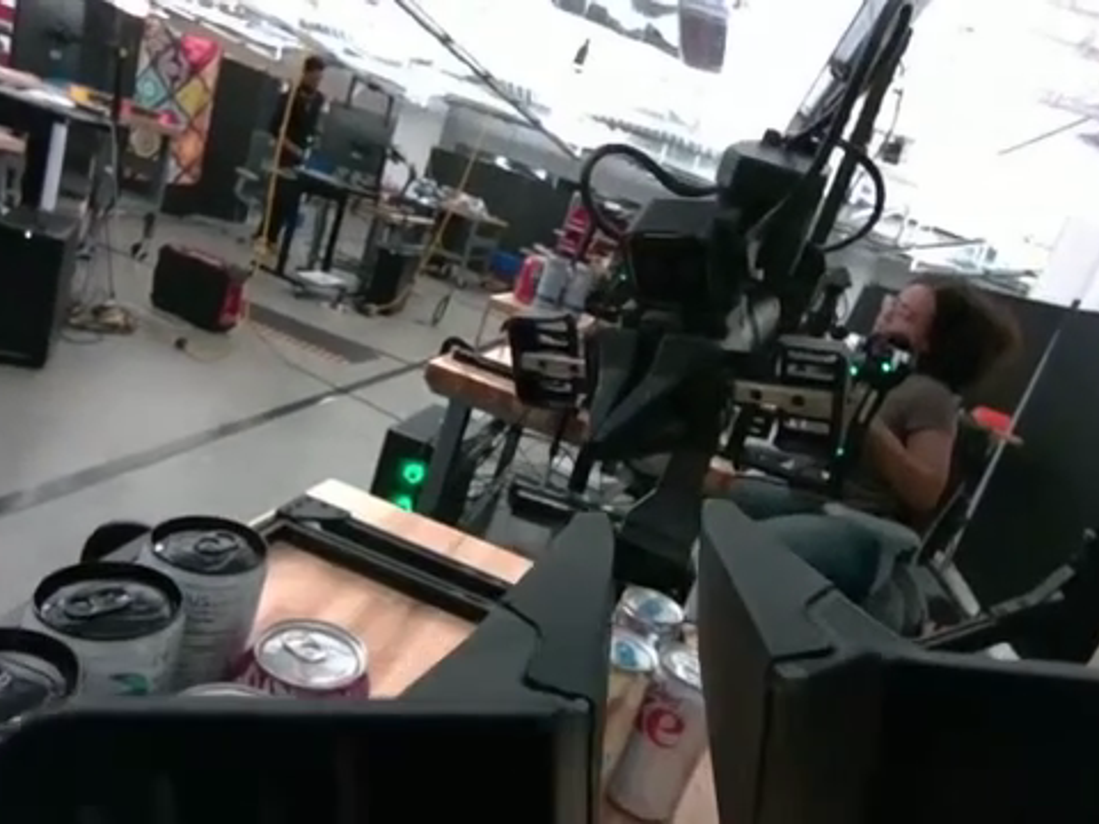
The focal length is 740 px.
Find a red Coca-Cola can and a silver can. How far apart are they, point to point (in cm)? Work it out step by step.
Red Coca-Cola can: pixel (667, 747), depth ≈ 54.3 cm
Silver can: pixel (209, 550), depth ≈ 35.7 cm
Difference in the image plane ≈ 30.6 cm
Depth difference = 54.3 - 35.7 = 18.6 cm
Distance = √(difference in the image plane² + depth difference²) = √(30.6² + 18.6²) = 35.8 cm
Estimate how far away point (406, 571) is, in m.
0.781
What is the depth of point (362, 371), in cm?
458.6
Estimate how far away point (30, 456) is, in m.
2.517
